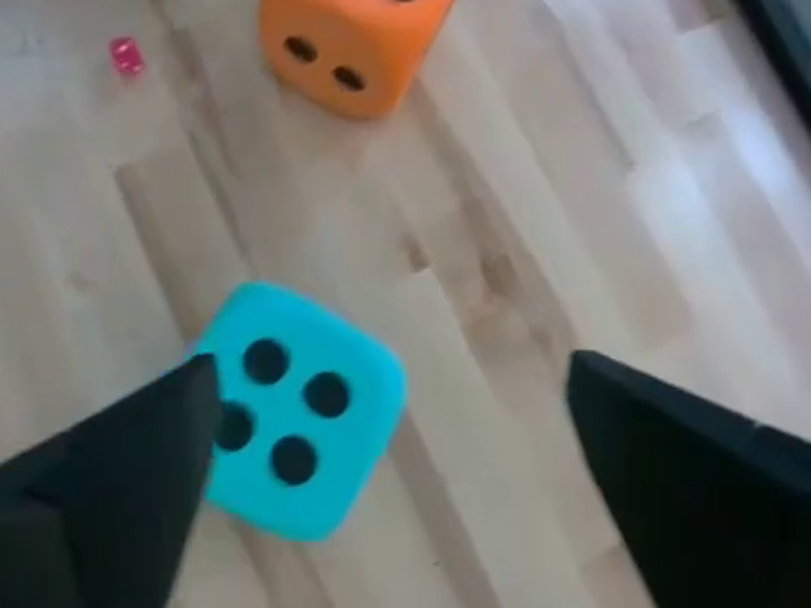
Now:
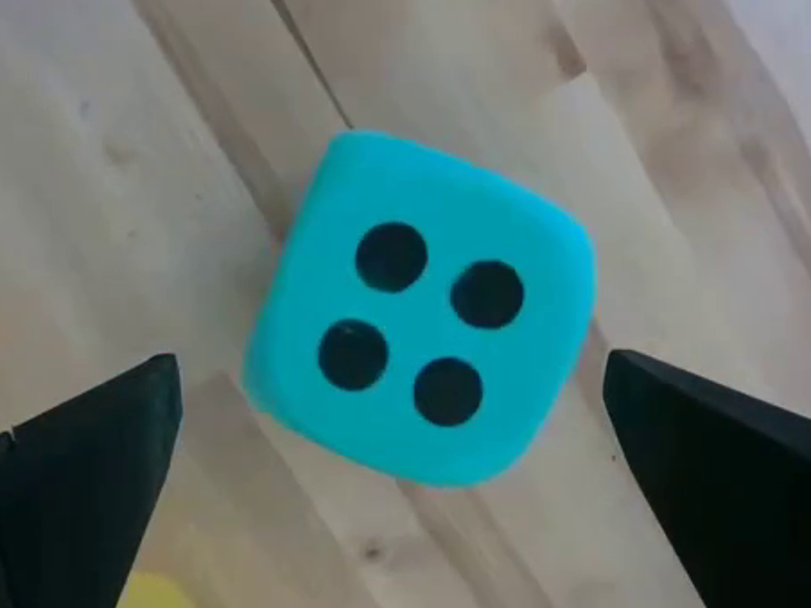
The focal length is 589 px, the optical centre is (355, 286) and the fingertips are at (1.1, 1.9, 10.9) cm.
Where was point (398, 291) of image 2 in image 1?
[267, 385]
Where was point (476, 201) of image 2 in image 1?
[326, 332]
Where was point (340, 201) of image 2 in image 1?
[236, 321]
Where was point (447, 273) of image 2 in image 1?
[302, 376]
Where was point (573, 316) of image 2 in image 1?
[384, 415]
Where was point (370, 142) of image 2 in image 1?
[265, 289]
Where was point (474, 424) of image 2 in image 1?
[311, 485]
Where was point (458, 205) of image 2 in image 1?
[314, 333]
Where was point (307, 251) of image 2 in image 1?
[209, 351]
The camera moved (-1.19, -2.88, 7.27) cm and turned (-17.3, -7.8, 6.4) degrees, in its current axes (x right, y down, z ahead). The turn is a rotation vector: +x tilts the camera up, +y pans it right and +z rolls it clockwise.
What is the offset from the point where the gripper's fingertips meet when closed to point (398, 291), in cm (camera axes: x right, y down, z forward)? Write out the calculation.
Same point in image 1: (267, 385)
Lens distortion: small
With the camera's turn undone = (267, 385) rotated by (17.3, 7.8, -6.4) degrees = (350, 210)
Parallax in y = 210 - 291 = -81 px
Pixels from centre = 210 - 286 = -76 px
Depth = (focal length × move down - pixels from centre × move ahead) / parallax = (589 × (-2.88) - (-76) × 7.27) / (-81) = (-1696.32 - (-552.52)) / (-81) = -1143.8 / (-81) = 14.1 cm
Right of the camera = (x - centre x) × depth / focal length = (398 - 355) × 14.1 / 589 = 1.0 cm
Down from the camera = (y - centre y) × depth / focal length = (291 - 286) × 14.1 / 589 = 0.1 cm
From the fingertips = (right, down, depth) - fingertips = (1.0, 0.1, 14.1) - (1.1, 1.9, 10.9) = (-0.1, -1.8, 3.2) cm
Would closing now pinch that exact spot? no
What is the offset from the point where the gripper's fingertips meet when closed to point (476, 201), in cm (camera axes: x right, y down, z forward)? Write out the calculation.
Same point in image 1: (326, 332)
Lens distortion: small
With the camera's turn undone = (326, 332) rotated by (17.3, 7.8, -6.4) degrees = (402, 150)
Parallax in x = 402 - 476 = -74 px
Pixels from centre = 402 - 355 = 47 px
Depth = (focal length × move right - pixels from centre × move ahead) / parallax = (589 × (-1.19) - 47 × 7.27) / (-74) = (-700.91 - 341.69) / (-74) = -1042.6 / (-74) = 14.1 cm
Right of the camera = (x - centre x) × depth / focal length = (476 - 355) × 14.1 / 589 = 2.9 cm
Down from the camera = (y - centre y) × depth / focal length = (201 - 286) × 14.1 / 589 = -2.0 cm
From the fingertips = (right, down, depth) - fingertips = (2.9, -2.0, 14.1) - (1.1, 1.9, 10.9) = (1.8, -3.9, 3.2) cm
Would closing now pinch that exact spot? no
